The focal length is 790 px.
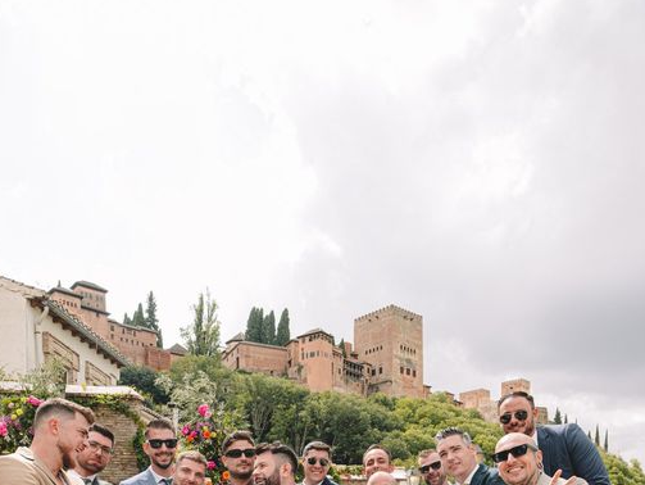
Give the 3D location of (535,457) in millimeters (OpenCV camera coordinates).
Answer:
(1249, 1260, 4706)

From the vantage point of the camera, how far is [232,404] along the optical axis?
213ft

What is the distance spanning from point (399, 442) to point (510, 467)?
6266 cm

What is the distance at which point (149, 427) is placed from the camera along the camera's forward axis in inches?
261

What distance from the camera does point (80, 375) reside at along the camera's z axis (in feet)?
76.1

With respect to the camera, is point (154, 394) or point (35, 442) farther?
point (154, 394)

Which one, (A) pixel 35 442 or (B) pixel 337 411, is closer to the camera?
(A) pixel 35 442

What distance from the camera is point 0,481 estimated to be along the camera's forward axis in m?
3.95

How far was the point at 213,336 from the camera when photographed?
2847 inches

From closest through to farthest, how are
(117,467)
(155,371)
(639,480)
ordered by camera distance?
(117,467) < (639,480) < (155,371)

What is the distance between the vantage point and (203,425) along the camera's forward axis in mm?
9574

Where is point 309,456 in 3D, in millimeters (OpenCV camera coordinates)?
(-118, 1954, 7333)

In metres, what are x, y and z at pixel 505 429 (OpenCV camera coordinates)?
(1.29, 1.31, 5.63)

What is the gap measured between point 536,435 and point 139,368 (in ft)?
236

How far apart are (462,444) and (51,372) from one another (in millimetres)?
11159

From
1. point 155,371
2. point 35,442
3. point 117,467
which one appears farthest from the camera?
point 155,371

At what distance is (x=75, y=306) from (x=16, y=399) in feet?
226

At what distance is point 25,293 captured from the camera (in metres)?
19.2

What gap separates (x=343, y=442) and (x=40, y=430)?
6434cm

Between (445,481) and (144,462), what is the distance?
7.65 m

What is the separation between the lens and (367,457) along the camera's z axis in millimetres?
7284

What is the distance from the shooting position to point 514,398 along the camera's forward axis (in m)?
5.60

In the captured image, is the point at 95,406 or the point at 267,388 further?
the point at 267,388
